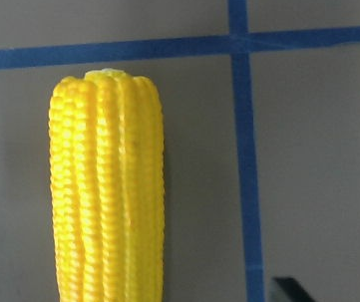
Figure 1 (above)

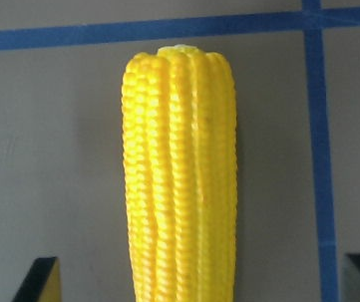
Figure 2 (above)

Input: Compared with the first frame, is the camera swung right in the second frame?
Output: no
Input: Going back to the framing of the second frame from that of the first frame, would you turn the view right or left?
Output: left
